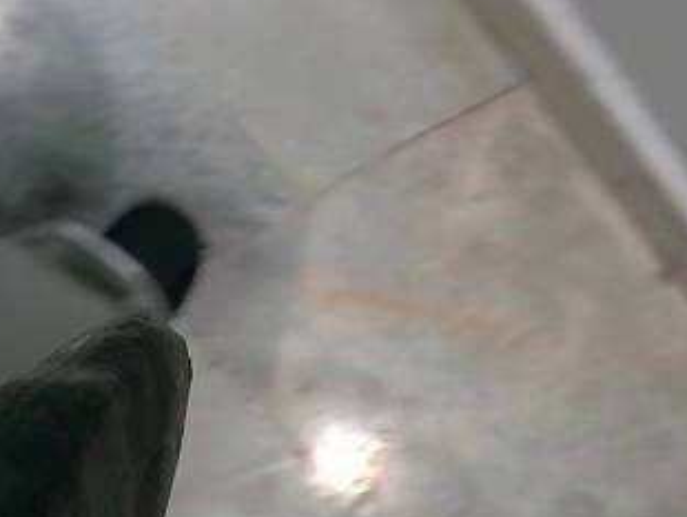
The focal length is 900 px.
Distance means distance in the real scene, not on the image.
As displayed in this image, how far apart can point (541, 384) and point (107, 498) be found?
54.4 centimetres

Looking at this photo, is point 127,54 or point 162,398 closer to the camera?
point 162,398

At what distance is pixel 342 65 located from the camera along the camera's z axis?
1.838ft

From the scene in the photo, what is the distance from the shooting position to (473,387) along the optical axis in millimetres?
591

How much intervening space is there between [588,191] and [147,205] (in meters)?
0.279

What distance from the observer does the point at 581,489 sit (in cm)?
60.5

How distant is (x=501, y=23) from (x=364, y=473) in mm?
300

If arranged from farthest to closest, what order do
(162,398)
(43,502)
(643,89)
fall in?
(643,89), (162,398), (43,502)

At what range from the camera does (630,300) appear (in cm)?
59.0

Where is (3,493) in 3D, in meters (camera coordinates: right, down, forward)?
(-0.024, 0.017, 0.064)

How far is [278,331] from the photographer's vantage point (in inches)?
22.69

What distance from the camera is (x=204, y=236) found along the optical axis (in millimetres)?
566

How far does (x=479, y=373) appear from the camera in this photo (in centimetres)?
59.0

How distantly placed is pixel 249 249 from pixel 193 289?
0.042m

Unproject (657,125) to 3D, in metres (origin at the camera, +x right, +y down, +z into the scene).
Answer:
(0.180, -0.076, 0.513)

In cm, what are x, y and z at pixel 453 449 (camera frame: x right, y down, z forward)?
(7.4, 12.7, 59.4)

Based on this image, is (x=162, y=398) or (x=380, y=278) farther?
(x=380, y=278)

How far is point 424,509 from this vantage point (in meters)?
0.596

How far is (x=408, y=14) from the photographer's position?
0.557 meters

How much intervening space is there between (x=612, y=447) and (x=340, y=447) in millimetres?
187

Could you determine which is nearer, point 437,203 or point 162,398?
point 162,398

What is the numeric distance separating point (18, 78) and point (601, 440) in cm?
43.8

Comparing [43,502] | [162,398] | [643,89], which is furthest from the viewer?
[643,89]
